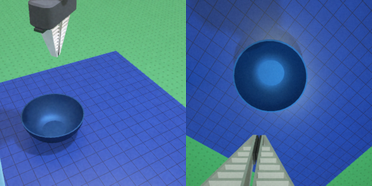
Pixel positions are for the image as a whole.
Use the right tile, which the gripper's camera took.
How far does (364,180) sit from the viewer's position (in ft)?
4.470

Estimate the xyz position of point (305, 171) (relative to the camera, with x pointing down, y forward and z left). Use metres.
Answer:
(0.257, 0.489, -0.087)

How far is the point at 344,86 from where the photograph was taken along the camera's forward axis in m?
0.393

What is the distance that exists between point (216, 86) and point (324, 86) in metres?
0.280

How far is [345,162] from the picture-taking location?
48.1cm

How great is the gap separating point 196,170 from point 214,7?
1390 mm

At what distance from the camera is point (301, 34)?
13.70 inches

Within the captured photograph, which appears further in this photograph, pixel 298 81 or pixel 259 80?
pixel 259 80

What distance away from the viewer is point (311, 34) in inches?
13.71

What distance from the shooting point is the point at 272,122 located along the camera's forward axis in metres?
0.425

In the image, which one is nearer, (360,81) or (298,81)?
(298,81)

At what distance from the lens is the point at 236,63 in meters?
0.308

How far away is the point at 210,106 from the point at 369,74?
0.428 meters

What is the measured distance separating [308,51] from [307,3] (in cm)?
10.2

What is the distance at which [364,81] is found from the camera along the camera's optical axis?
38.9 cm

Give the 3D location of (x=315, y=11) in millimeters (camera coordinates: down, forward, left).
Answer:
(-182, 333, -82)
